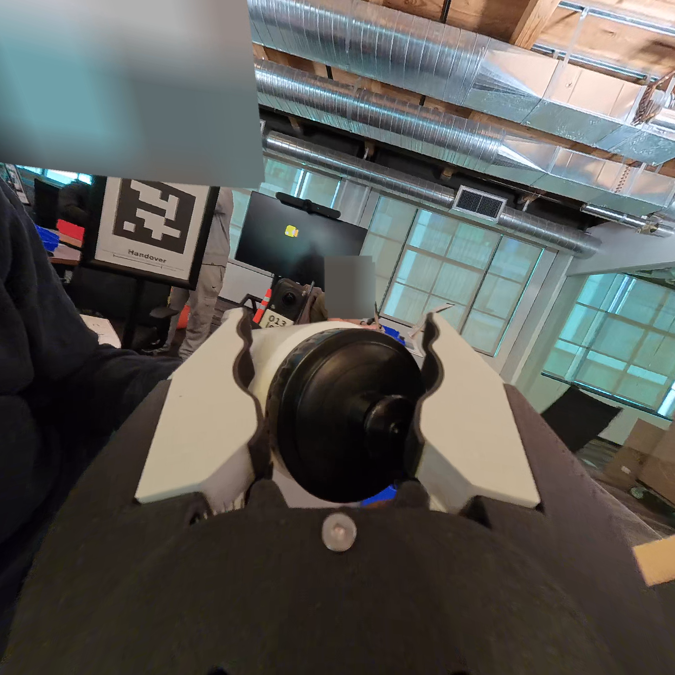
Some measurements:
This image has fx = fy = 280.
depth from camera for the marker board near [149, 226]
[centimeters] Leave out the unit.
69.5

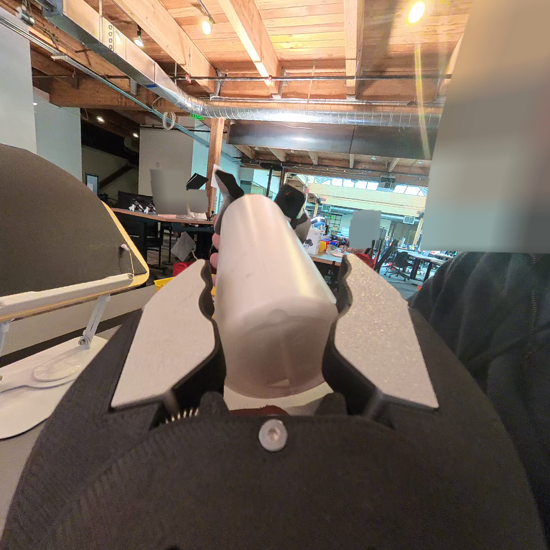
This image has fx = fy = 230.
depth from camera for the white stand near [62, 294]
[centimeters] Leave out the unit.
34.1

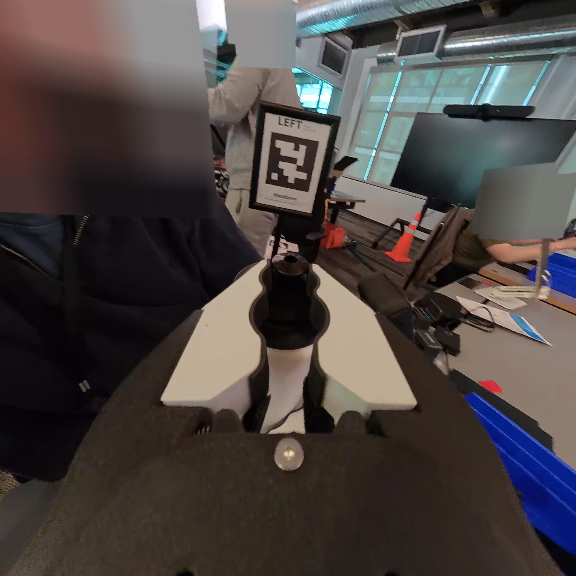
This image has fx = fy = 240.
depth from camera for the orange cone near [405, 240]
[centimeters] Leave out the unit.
348.3

